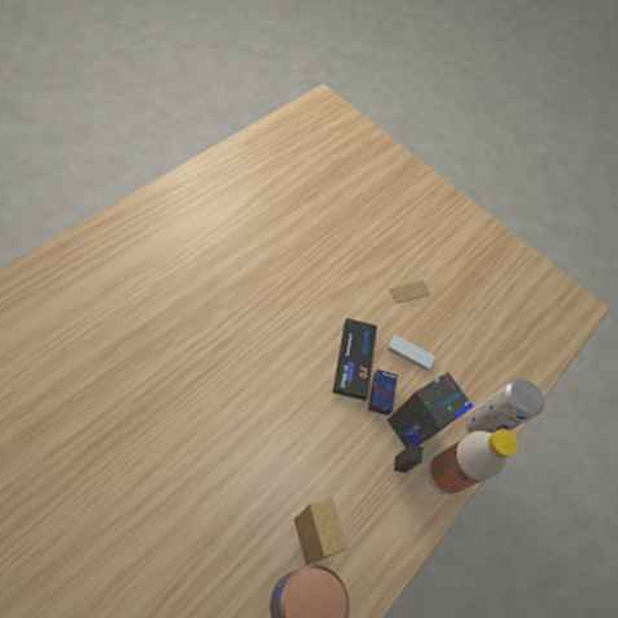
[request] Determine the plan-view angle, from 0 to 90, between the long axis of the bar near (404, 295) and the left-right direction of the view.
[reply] 20°
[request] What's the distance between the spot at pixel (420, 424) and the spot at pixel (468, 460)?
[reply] 3 inches
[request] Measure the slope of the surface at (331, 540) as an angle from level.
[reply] 0°
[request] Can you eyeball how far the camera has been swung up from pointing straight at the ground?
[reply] 31°
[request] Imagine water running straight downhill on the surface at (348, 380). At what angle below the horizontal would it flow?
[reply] 0°
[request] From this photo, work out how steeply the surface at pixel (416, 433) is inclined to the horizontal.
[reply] 90°
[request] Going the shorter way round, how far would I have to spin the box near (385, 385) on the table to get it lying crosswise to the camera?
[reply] 77°
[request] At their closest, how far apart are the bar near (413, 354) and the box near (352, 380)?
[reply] 1 inch
